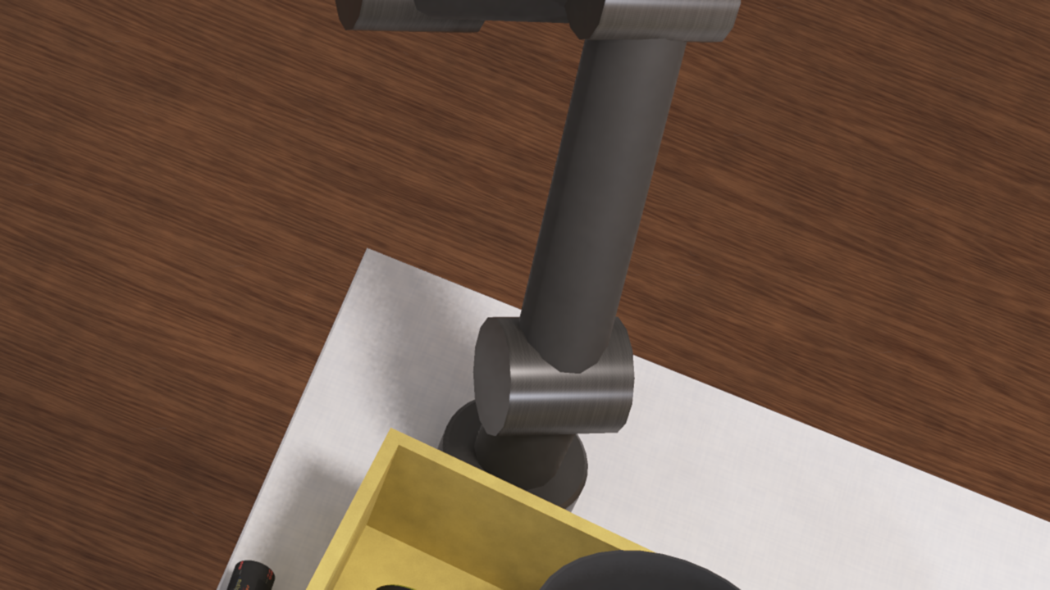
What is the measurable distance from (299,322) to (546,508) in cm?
135.6

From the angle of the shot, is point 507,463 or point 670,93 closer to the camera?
point 670,93

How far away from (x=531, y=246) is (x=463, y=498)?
1489 mm

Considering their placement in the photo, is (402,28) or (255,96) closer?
(402,28)

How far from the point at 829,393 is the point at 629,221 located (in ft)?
5.192

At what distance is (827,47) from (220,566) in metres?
1.302

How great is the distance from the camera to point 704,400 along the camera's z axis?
7.973 feet

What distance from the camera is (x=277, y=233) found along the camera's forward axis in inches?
140.20

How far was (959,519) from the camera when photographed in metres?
2.424

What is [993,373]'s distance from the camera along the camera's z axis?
3.735 metres

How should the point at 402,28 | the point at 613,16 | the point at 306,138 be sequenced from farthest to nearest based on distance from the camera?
the point at 306,138, the point at 402,28, the point at 613,16

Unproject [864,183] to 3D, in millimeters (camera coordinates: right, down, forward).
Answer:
(470, -154, 3885)

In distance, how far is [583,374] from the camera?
2.174 metres

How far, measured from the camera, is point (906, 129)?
3.971 m

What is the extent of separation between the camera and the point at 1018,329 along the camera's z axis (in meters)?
3.795

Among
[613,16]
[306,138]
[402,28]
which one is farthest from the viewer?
[306,138]

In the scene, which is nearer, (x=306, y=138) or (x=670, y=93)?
(x=670, y=93)

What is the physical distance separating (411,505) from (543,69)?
1.712 m

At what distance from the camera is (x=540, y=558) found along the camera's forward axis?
7.240 feet

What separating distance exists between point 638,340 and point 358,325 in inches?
49.66

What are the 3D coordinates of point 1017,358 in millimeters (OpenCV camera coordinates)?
(661, 85, 3762)

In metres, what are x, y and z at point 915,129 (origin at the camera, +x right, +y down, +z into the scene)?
(0.553, -0.235, 3.976)

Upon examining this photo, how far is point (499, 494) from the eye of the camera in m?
2.168
